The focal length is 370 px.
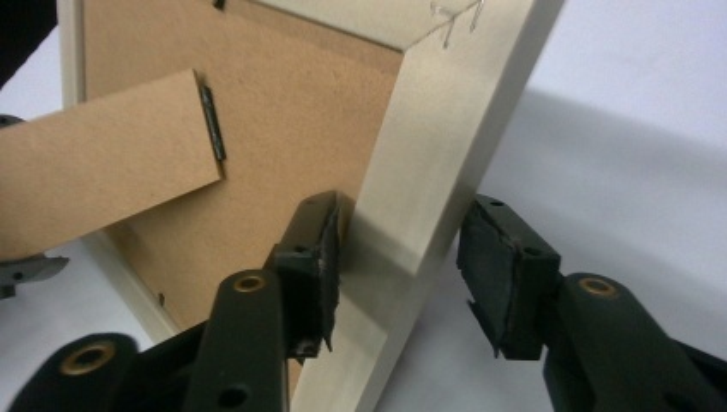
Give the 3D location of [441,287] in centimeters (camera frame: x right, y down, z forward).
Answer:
(3.7, 3.9, 17.6)

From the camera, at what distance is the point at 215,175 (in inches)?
6.54

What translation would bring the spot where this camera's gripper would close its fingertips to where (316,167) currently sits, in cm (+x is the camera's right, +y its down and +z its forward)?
(-2.4, -1.9, 0.7)

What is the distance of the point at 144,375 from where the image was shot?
56mm

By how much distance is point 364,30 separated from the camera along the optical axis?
0.300 ft

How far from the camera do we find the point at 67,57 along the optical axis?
233 millimetres

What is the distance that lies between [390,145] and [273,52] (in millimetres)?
63

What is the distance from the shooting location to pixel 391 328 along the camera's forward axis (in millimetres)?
96

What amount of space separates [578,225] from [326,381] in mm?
126

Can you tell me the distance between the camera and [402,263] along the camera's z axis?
0.302ft

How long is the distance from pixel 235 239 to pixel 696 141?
8.19 inches

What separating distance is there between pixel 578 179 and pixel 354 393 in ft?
0.45

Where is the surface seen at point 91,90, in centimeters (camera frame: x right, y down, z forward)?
(-17.1, -7.3, 23.3)

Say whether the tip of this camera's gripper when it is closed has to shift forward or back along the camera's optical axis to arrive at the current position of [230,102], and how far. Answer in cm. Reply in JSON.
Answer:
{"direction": "forward", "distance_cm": 4.4}

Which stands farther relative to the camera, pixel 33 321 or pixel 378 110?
pixel 33 321

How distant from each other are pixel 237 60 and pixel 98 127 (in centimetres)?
6.3

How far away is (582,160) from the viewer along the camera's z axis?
0.573ft

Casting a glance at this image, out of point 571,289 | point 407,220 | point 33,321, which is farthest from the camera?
point 33,321

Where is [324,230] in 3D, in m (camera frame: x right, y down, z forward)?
(-0.008, 0.006, 0.082)

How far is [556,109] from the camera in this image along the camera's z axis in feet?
0.62

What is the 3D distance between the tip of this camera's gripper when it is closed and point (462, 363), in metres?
0.09

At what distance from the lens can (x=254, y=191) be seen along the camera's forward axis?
0.511ft

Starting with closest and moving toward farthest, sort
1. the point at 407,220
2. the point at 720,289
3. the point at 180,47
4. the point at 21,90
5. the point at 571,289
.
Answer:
the point at 571,289 → the point at 407,220 → the point at 720,289 → the point at 180,47 → the point at 21,90

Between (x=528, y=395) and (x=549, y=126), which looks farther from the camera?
(x=549, y=126)

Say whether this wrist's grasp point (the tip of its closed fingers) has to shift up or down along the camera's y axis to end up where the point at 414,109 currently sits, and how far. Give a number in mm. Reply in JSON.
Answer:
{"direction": "up", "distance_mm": 29}

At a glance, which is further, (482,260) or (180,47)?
(180,47)

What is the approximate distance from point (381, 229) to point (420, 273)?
1.5 centimetres
